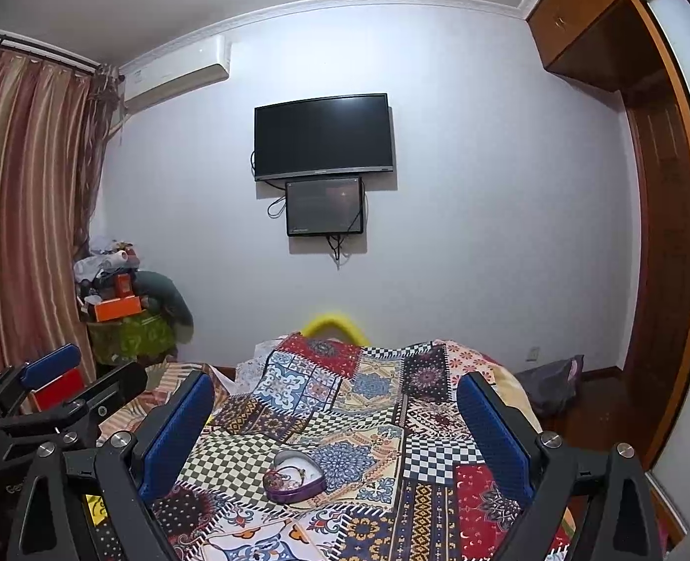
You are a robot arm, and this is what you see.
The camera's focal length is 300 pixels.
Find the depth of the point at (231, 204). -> 1.63 metres
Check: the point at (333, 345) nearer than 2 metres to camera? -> Yes
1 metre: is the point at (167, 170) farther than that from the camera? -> Yes
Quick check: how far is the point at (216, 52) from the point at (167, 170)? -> 0.83 metres
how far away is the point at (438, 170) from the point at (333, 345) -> 1.07 metres
